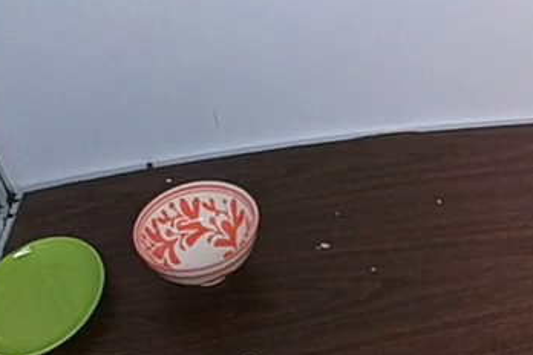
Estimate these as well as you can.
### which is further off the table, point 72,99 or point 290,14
Point 290,14.

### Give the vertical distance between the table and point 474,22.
136 millimetres.

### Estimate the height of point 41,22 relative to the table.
200 millimetres.

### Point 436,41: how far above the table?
111 millimetres.

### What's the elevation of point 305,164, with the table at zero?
0 millimetres.

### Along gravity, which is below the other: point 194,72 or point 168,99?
Point 168,99.

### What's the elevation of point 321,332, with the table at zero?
0 millimetres.

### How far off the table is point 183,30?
156 millimetres.

